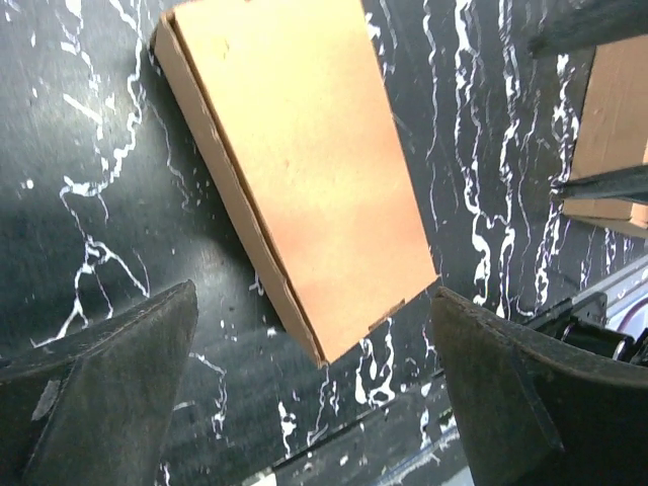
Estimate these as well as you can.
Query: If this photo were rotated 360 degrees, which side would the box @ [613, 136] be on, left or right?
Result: right
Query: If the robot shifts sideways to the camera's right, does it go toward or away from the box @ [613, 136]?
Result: toward
